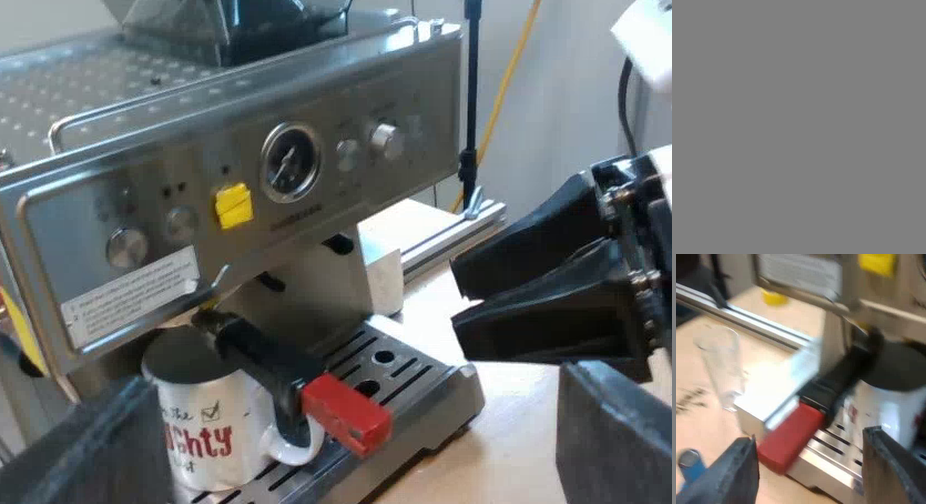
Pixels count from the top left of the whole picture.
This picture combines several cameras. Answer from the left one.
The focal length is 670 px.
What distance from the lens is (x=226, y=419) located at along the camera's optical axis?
43.6cm

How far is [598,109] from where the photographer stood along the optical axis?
1.281 meters

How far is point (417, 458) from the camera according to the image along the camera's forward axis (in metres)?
0.549

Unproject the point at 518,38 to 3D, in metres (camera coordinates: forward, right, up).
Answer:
(1.346, 0.360, 0.422)

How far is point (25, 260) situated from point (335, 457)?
27.4 centimetres

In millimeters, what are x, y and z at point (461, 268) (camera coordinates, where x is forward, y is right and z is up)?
(339, 63, -8)

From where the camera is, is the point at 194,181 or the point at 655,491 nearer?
the point at 655,491

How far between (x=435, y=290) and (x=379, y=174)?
0.358m

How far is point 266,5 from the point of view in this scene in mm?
409

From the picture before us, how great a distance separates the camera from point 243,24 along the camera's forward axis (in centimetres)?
40.1

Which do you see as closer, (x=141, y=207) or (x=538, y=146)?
(x=141, y=207)

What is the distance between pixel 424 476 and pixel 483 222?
41.3 centimetres

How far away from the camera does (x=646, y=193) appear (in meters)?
0.262

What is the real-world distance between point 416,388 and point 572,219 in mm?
273

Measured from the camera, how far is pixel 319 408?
0.329 metres

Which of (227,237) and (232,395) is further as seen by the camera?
(232,395)

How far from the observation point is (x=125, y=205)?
0.314 metres
